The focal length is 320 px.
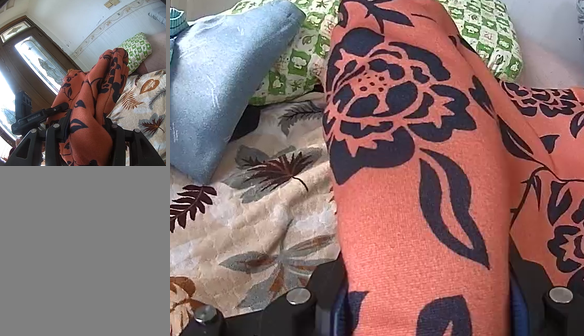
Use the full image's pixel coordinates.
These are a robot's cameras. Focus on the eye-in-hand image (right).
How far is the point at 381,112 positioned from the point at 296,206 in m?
0.397

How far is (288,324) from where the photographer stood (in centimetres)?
7.0

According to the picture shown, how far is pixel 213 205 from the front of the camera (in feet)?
1.433

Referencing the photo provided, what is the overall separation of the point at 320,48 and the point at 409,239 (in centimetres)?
52.1

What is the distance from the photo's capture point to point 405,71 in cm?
11.3

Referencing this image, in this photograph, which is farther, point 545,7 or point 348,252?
point 545,7

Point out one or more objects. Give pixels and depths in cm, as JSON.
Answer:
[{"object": "leaf-patterned bedspread", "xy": [182, 242], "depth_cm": 37.6}]

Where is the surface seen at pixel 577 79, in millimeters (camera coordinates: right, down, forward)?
(563, -250, 752)

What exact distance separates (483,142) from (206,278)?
0.384m

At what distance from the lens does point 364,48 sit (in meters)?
0.123

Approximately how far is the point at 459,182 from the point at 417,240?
2.2 cm

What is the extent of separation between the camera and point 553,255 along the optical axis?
0.444ft

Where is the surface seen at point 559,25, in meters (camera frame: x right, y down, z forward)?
(0.562, -0.451, 0.809)

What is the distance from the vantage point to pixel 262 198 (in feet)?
1.531

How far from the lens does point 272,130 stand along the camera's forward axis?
561 mm

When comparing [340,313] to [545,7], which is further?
[545,7]

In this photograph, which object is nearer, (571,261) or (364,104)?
(364,104)

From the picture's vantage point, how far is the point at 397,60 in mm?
116
